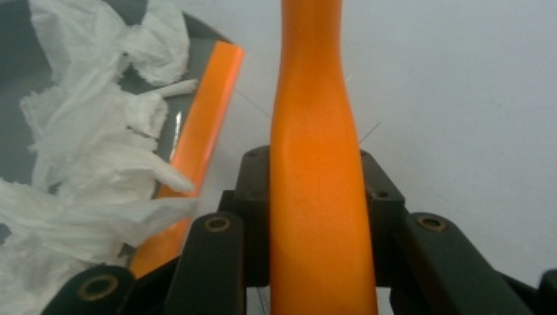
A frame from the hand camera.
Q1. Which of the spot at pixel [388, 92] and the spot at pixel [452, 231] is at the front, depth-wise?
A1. The spot at pixel [452, 231]

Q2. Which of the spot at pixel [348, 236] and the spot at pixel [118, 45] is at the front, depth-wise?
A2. The spot at pixel [348, 236]

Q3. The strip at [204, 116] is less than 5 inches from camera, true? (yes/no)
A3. No

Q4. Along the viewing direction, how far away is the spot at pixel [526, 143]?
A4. 6.3 inches

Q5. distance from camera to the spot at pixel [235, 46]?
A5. 7.5 inches

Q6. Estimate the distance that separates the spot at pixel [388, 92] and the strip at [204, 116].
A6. 4.0 inches

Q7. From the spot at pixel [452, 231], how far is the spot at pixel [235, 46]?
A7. 6.2 inches

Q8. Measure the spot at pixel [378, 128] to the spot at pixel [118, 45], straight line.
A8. 5.7 inches

